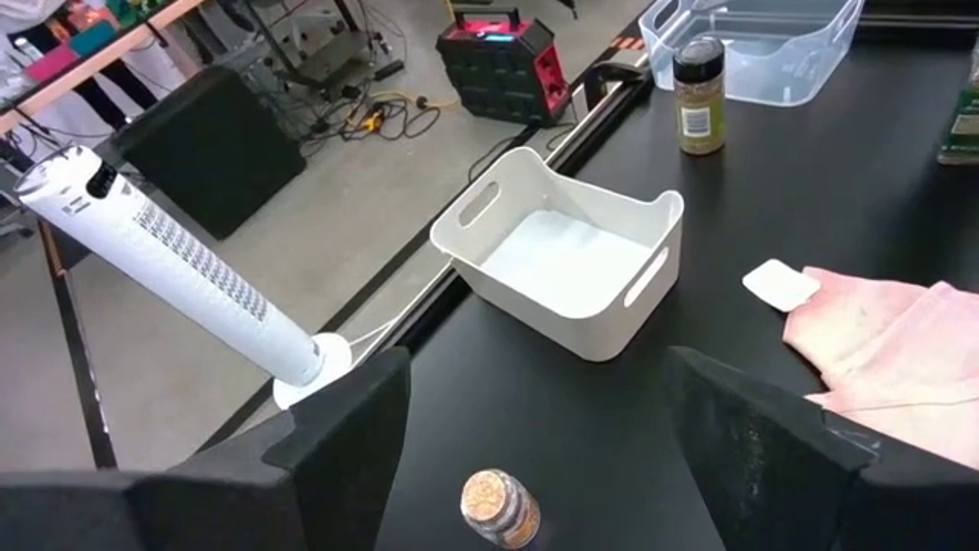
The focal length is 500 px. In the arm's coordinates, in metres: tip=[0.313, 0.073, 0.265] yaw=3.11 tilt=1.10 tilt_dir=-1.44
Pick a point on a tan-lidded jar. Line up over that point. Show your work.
Tan-lidded jar: pixel (500, 510)
Where the gripper would land: below the image
Offset right in the image ≈ -0.076 m
Offset up in the image ≈ 0.040 m
Image right, in the arm's axes = (cos(yaw), sin(yaw)) = (cos(3.11), sin(3.11)) = (-1.000, 0.032)
Image up, in the arm's axes = (-sin(yaw), cos(yaw)) = (-0.032, -1.000)
Move = offset right × image right + offset up × image up = -0.076 × (-1.000, 0.032) + 0.040 × (-0.032, -1.000) = (0.075, -0.042) m
New position = tip + move = (0.313, 0.073) + (0.075, -0.042) = (0.388, 0.031) m
Length of the move = √(0.075² + (-0.042)²) = 0.086 m
Already lined up (within 0.02 m)? 0.086 ≥ 0.02, so no
